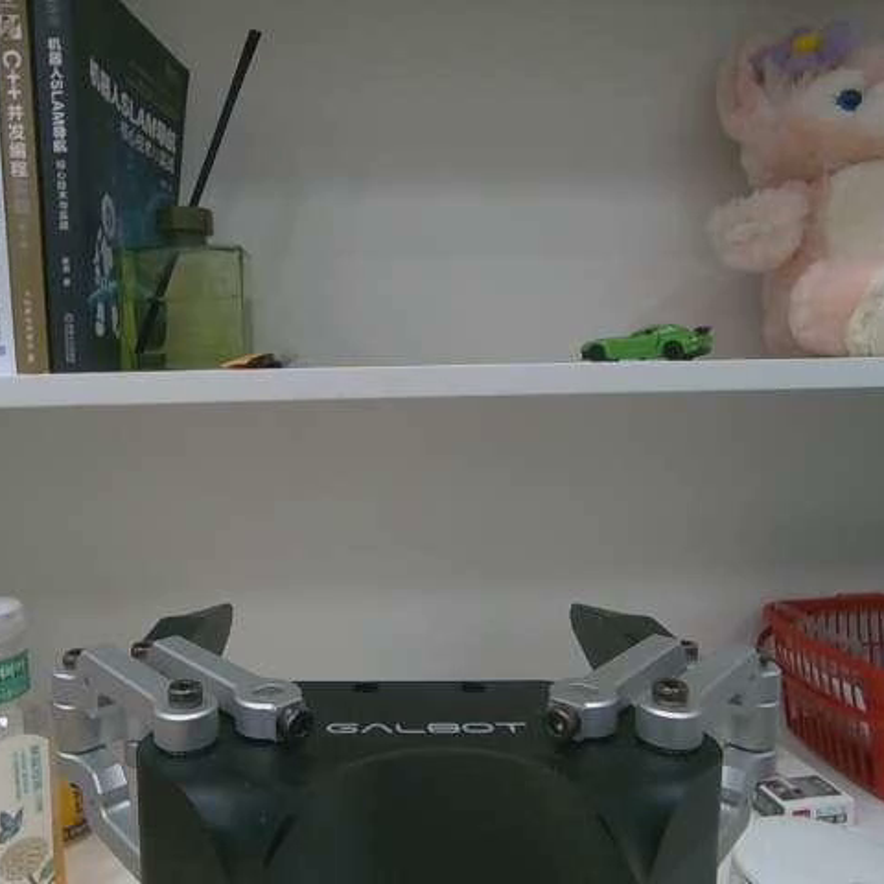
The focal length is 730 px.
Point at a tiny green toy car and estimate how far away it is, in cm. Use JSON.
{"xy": [660, 341], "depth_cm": 46.5}
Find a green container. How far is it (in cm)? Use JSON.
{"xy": [185, 302], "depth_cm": 51.7}
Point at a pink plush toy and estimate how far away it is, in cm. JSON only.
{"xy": [838, 124], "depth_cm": 55.1}
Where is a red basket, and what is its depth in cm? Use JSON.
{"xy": [848, 658], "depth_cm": 56.6}
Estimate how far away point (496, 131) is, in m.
0.641
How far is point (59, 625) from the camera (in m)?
0.661
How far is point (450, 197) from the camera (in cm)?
64.4
